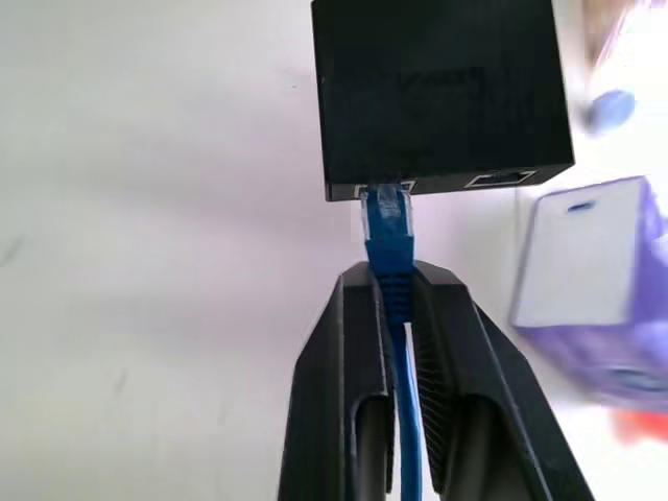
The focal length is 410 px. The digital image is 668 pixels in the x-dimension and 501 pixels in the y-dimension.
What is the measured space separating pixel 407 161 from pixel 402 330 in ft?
0.115

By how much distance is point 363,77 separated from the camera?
0.279 feet

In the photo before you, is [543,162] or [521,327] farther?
[521,327]

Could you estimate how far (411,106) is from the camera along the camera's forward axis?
85mm

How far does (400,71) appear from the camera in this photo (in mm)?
85

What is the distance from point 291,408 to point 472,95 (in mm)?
69

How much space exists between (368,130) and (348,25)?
22 mm

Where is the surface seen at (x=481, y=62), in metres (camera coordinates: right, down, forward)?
(0.032, -0.039, 0.084)

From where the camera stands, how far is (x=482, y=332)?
0.067 metres

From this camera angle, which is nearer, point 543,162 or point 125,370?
point 543,162

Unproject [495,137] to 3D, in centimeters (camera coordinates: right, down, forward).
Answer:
(3.4, -2.3, 8.4)

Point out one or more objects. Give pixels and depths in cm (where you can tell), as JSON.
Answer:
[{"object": "box", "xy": [437, 94], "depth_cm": 8.5}, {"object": "cable", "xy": [388, 236]}]

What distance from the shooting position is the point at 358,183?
0.086 meters

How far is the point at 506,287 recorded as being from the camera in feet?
0.760

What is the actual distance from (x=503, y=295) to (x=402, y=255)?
0.166 meters

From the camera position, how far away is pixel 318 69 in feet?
0.282

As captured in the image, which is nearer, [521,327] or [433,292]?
[433,292]

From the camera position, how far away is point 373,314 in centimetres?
7.3
